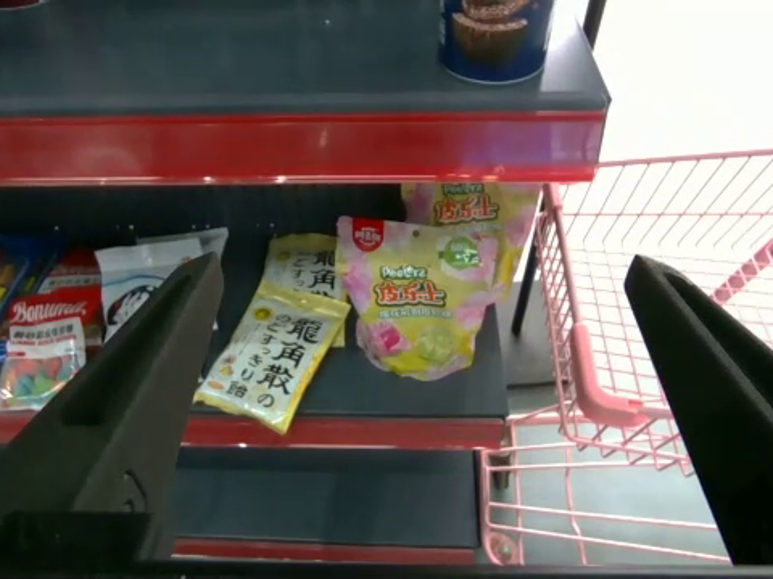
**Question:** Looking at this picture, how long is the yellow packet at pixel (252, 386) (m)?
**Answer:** Probably 0.182 m.

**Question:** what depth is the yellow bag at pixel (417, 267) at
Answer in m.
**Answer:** Depth: 0.565 m.

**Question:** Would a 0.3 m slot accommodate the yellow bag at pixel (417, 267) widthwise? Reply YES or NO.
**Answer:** YES

